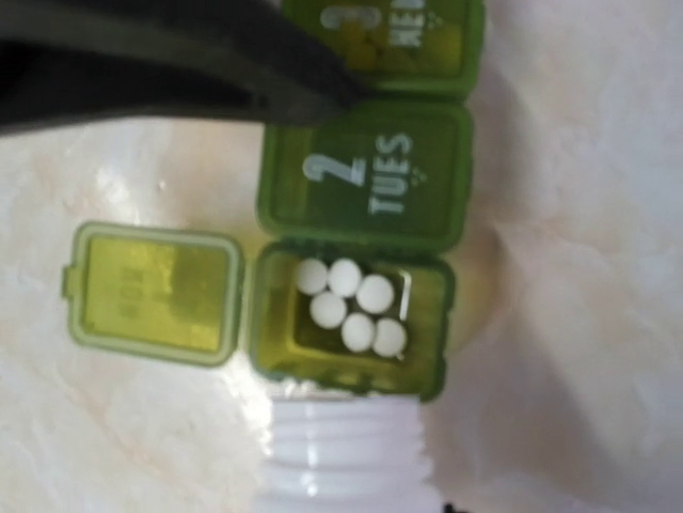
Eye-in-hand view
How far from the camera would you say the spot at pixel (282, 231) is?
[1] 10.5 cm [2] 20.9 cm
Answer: 1
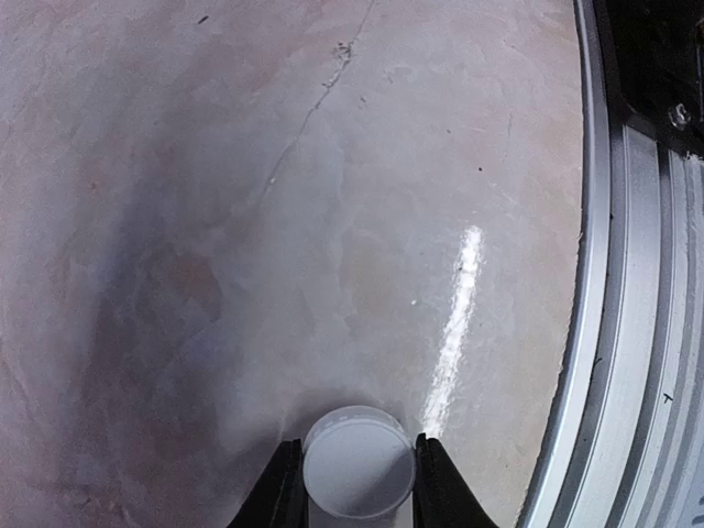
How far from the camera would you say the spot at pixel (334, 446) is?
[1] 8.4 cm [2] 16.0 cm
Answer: 1
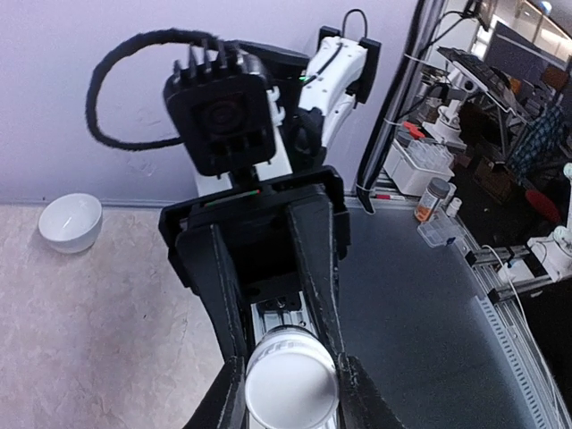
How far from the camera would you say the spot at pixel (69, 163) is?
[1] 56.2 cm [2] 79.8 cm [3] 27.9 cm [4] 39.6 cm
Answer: 1
